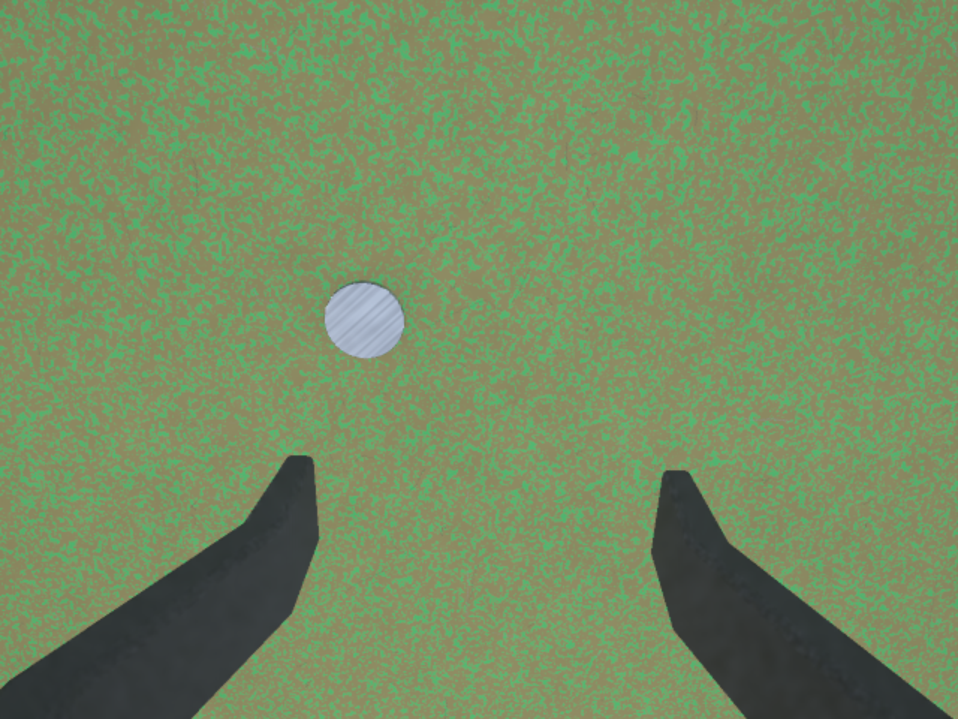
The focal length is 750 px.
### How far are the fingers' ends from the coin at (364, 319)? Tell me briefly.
Around 5 cm to the coin at (364, 319).

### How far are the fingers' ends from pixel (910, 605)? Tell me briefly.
Around 14 cm to pixel (910, 605).

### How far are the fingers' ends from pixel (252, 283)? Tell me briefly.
Around 7 cm to pixel (252, 283).

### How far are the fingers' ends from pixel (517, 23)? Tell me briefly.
Around 10 cm to pixel (517, 23).

